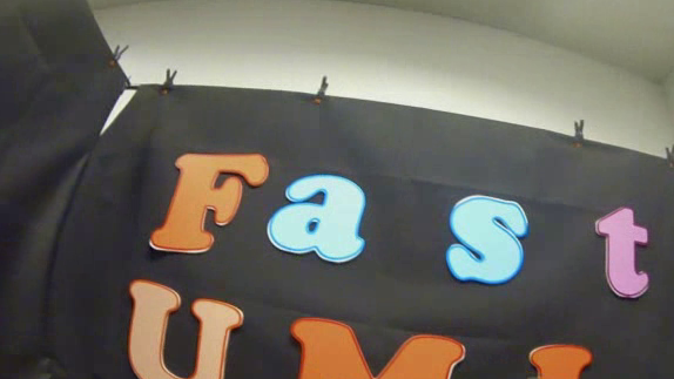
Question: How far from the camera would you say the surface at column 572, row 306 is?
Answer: Somewhere near 22.7 inches.

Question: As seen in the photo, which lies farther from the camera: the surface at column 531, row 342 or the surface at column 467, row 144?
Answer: The surface at column 467, row 144 is the farther one.

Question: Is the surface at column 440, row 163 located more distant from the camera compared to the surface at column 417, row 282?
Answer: yes

